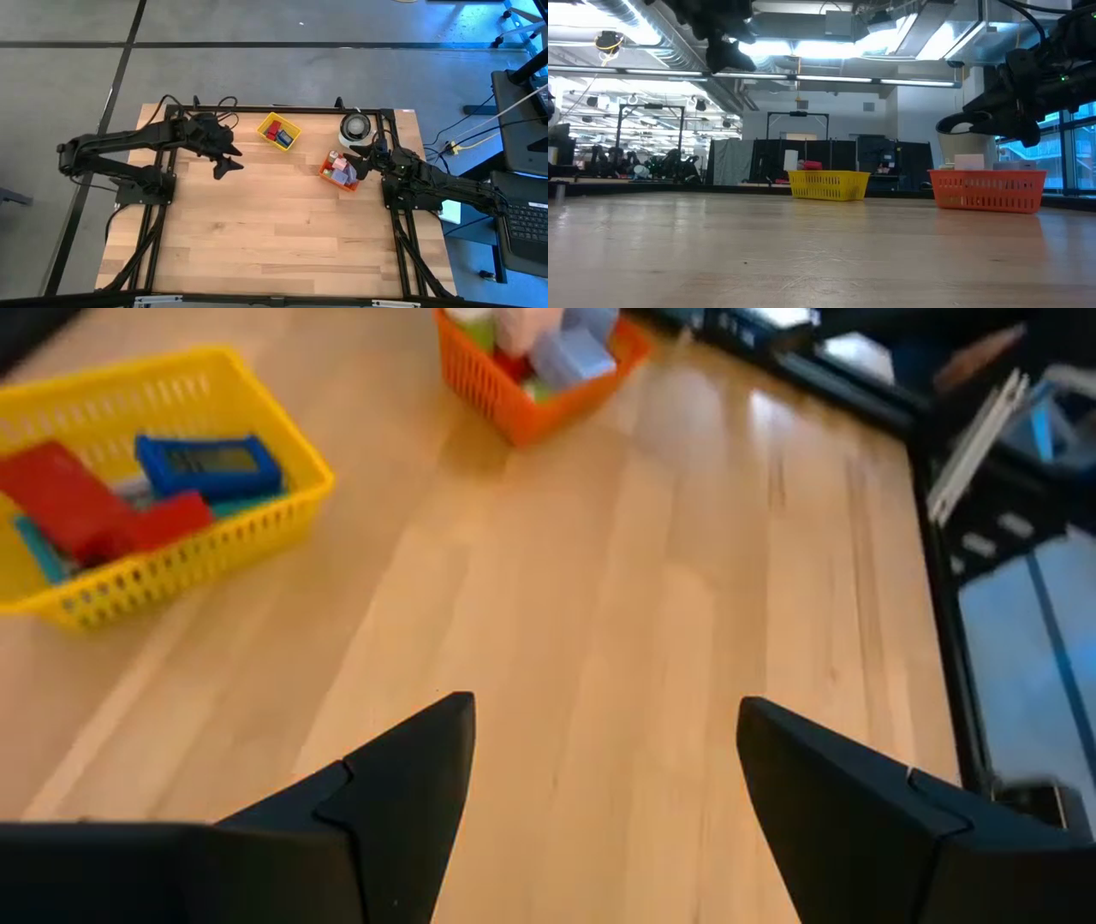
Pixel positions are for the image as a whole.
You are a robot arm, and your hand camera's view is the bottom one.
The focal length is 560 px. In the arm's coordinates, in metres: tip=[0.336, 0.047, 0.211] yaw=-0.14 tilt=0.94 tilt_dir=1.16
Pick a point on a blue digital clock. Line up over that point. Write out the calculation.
Blue digital clock: at (208, 466)
Spot straight below the gripper: (430, 861)
Gap right in the image ≈ -0.149 m
Gap up in the image ≈ 0.185 m
Image right, in the arm's axes = (cos(yaw), sin(yaw)) = (cos(-0.14), sin(-0.14)) = (0.990, -0.140)
Image up, in the arm's axes = (-sin(yaw), cos(yaw)) = (0.140, 0.990)
Move = gap right × image right + gap up × image up = -0.149 × (0.990, -0.140) + 0.185 × (0.140, 0.990) = (-0.122, 0.204) m
Goal = tip + move = (0.336, 0.047) + (-0.122, 0.204) = (0.214, 0.251) m
Length of the move = √((-0.122)² + 0.204²) = 0.238 m
Lined up before the move (within 0.02 m)? 0.238 ≥ 0.02, so no
